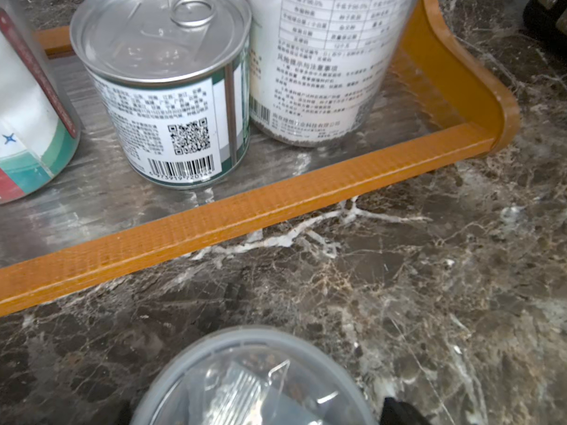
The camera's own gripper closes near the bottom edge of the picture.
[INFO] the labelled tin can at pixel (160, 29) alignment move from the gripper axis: 0.04 metres to the left / 0.10 metres up
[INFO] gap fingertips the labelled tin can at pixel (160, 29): 0.14 metres
